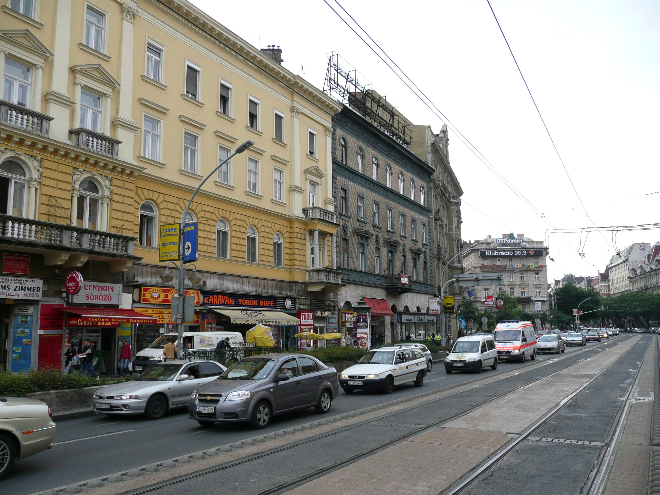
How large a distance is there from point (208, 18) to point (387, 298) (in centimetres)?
2561

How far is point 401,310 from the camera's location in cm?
4631

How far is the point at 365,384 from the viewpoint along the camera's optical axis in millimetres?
17266

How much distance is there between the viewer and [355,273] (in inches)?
1565

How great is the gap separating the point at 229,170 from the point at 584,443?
2301 centimetres

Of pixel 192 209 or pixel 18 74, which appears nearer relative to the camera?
pixel 18 74

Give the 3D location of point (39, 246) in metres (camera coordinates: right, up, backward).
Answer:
(-9.85, 0.03, -18.34)

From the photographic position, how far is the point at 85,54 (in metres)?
21.8

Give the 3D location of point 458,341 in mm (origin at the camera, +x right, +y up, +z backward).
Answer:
(6392, -4662, -26891)

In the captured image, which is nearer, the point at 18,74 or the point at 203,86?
the point at 18,74

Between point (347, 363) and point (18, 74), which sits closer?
point (18, 74)

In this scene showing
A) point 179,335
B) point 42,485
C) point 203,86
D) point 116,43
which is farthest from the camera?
point 203,86

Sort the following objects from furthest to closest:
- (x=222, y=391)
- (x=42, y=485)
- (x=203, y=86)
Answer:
(x=203, y=86) → (x=222, y=391) → (x=42, y=485)

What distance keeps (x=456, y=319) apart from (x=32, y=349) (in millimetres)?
50805

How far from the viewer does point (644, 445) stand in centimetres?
938

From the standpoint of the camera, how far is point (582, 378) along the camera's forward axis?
2116cm

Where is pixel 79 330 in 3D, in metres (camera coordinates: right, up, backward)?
(-9.86, -3.27, -21.27)

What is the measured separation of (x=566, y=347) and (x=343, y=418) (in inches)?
1962

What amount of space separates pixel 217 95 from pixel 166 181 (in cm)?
642

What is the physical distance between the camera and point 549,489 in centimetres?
689

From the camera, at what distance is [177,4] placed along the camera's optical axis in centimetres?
2606

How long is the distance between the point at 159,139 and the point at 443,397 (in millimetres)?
17365

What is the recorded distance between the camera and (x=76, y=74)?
21234 mm
